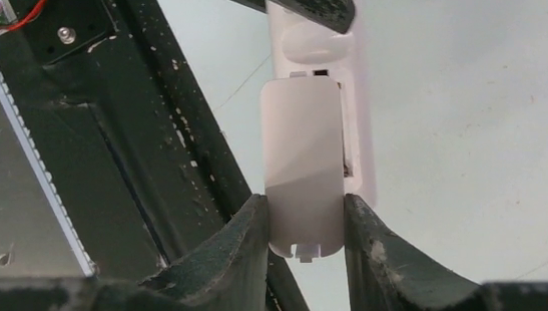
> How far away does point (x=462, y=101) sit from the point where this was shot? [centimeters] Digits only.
34.4
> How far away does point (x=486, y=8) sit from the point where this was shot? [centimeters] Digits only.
34.3
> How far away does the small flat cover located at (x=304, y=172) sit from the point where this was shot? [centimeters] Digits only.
14.7
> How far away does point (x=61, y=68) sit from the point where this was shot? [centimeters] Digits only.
38.5
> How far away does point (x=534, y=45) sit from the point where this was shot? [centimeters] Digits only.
33.8
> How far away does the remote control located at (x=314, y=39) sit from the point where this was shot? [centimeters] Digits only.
19.4
